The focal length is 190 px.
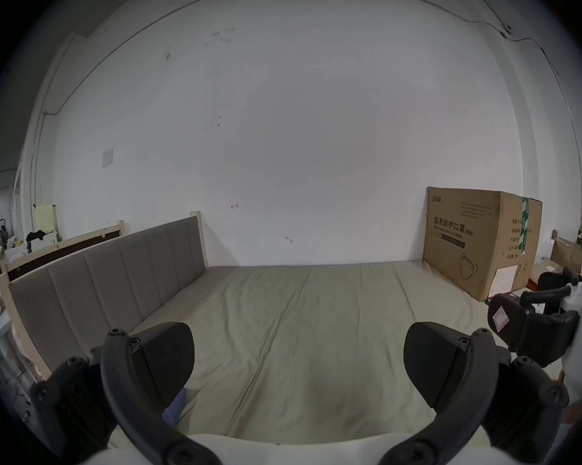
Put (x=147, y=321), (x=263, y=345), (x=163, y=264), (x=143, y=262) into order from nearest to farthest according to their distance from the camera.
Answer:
1. (x=263, y=345)
2. (x=147, y=321)
3. (x=143, y=262)
4. (x=163, y=264)

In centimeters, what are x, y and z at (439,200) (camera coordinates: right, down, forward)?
(88.6, -19.8, 90.0)

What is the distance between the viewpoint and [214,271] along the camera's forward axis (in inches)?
44.51

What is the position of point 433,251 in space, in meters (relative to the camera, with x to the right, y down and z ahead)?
(0.897, 0.119, 0.971)

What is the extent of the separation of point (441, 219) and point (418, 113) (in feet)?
2.344

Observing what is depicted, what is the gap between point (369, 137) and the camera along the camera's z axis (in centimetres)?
98.4

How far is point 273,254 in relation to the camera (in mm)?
1188

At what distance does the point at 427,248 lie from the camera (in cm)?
104.9

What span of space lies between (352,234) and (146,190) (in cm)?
153.8

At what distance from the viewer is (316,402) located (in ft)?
1.017

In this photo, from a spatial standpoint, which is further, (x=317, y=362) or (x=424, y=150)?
(x=424, y=150)

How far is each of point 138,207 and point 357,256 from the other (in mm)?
1699

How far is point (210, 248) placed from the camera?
122.1 centimetres

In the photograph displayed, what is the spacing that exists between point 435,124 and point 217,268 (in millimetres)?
1767

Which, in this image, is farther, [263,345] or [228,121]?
[228,121]

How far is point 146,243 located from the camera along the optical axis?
67.6 cm

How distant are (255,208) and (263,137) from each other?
0.436 metres

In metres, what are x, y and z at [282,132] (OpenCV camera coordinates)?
(-0.053, -0.593, 1.028)

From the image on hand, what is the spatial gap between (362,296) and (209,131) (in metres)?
1.297

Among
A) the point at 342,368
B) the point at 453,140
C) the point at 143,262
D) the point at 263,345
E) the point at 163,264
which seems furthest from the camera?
the point at 453,140

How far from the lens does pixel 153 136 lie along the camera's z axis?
3.556ft

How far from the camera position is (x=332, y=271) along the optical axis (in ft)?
3.412

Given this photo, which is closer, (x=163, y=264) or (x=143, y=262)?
(x=143, y=262)
